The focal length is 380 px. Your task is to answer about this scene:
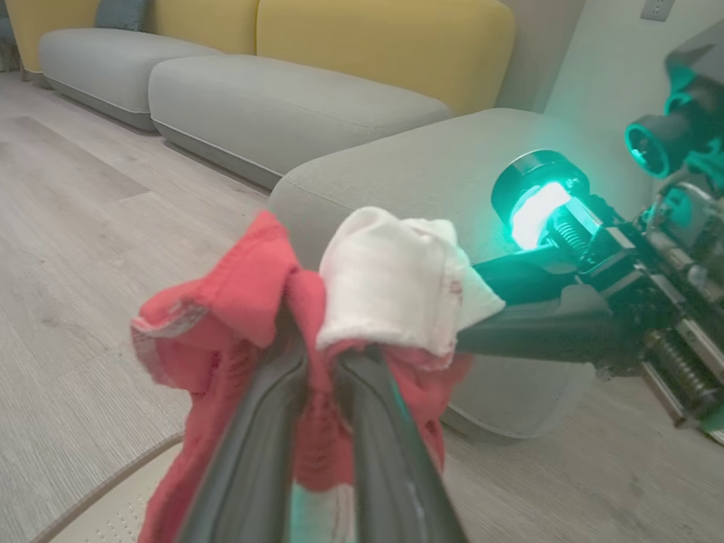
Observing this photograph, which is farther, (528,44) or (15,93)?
(15,93)

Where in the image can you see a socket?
[659, 5]

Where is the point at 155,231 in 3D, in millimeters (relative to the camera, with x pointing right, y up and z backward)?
(-619, 119, -1077)

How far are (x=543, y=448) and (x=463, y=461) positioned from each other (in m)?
0.164

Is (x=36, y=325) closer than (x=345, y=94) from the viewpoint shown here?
Yes

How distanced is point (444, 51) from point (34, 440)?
160.9 cm

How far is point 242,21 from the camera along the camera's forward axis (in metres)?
1.830

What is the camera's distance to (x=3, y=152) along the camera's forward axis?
138.8cm

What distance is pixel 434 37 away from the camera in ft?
4.584

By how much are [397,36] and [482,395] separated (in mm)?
1435

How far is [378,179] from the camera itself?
633mm

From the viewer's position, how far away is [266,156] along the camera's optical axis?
49.25 inches

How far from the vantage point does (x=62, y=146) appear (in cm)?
151.1

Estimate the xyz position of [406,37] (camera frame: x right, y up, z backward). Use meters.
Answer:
(0.173, 0.914, -1.452)

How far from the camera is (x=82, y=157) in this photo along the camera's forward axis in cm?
144.6

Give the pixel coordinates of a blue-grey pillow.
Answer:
(122, 10)

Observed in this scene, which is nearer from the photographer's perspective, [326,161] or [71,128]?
[326,161]

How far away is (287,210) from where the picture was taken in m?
0.656

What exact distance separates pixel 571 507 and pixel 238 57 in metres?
1.804
